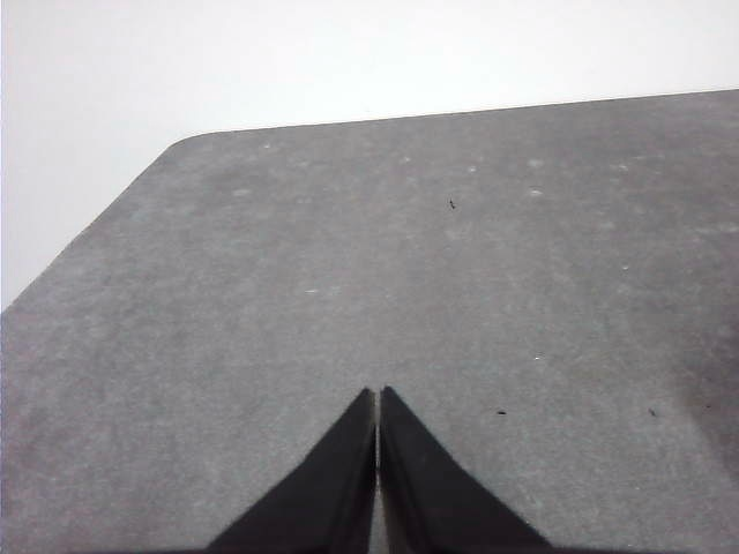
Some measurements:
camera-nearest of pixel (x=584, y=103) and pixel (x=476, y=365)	Pixel (x=476, y=365)
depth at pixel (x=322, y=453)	9.1 cm
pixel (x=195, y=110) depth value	69.4 cm
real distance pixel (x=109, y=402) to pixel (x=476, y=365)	20.9 cm
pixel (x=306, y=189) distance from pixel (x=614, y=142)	33.3 cm
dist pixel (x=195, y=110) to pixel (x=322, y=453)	69.2 cm
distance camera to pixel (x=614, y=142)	56.5 cm
